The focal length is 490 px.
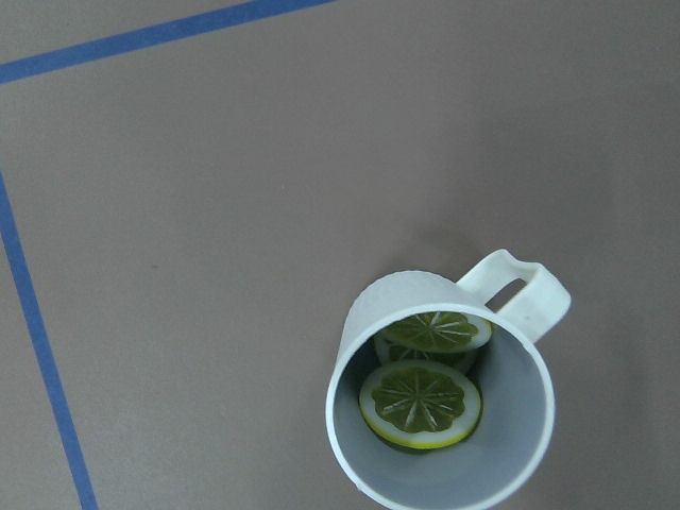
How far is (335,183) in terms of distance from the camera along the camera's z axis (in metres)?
0.266

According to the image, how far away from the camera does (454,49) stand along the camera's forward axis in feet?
0.836

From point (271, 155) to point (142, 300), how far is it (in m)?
0.109

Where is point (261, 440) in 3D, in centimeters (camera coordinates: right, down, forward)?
(-4.6, 10.6, 28.7)

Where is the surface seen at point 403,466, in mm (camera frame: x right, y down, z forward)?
(27, 90, 213)

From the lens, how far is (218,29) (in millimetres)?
259

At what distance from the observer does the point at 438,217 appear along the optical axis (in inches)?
10.47

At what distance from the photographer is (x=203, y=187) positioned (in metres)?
0.270

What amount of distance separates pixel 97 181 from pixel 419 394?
20.6 centimetres

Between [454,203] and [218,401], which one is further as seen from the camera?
[218,401]

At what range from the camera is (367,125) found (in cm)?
26.2

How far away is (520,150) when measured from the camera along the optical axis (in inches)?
10.22

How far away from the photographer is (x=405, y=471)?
0.210 metres

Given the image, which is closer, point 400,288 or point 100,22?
point 400,288

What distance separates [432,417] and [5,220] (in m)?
0.254

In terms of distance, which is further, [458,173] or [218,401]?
[218,401]

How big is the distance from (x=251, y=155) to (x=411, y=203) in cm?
9.0

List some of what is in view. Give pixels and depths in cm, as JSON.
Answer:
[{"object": "lemon", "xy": [420, 402], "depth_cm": 23.8}]
